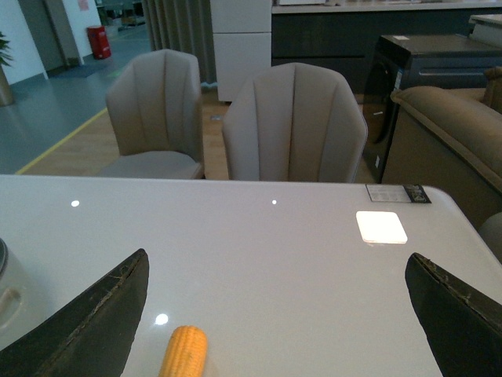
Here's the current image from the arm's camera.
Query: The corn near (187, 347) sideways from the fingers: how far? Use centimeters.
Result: left 8.8 centimeters
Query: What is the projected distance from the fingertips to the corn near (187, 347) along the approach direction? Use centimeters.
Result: about 15.9 centimeters
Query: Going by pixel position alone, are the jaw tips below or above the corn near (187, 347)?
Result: above
